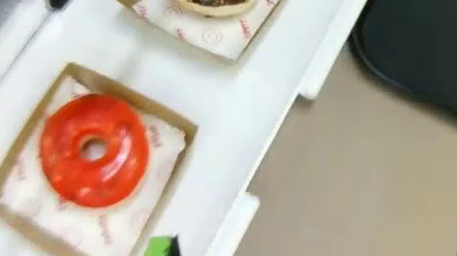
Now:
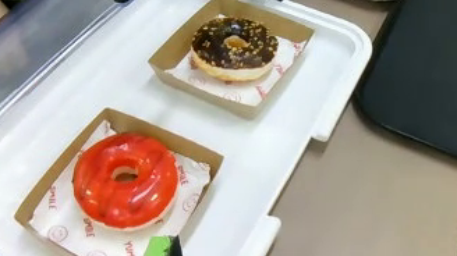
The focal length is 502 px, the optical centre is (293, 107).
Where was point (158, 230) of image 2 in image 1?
[131, 205]
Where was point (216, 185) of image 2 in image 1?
[192, 153]
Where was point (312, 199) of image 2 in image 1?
[296, 164]
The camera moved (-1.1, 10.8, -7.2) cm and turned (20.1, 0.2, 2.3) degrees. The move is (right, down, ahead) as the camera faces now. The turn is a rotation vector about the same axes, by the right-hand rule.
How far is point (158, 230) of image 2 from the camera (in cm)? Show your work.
Same point in image 1: (131, 205)
Lens distortion: too large to triangulate
Depth ≈ 40.8 cm
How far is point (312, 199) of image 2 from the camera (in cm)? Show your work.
Same point in image 1: (296, 164)
Lens distortion: small
Corrected for the turn = (296, 164) rotated by (-20.1, -0.2, -2.3) degrees = (301, 358)
Shift in y = 358 - 199 = 159 px
Pixels from centre = 358 - 107 = 251 px
Depth = (focal length * move down - pixels from centre * move ahead) / shift = (502 * 10.8 - 251 * (-7.2)) / 159 = (5421.6 - (-1807.2)) / 159 = 7228.8 / 159 = 45.5 cm
